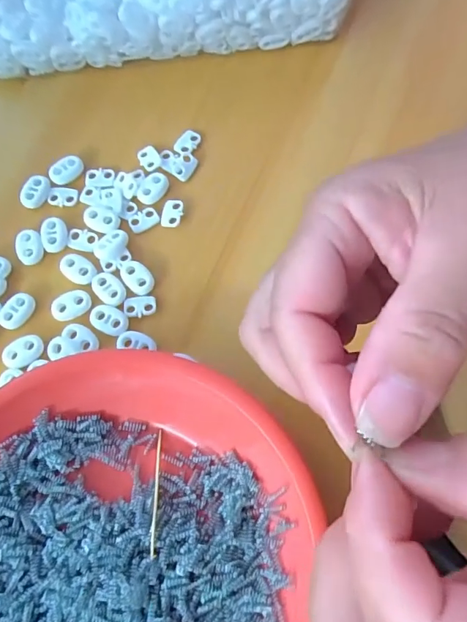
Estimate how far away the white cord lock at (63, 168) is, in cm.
28.7
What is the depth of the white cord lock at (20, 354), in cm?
25.0
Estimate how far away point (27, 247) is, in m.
0.270
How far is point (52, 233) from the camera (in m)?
0.271
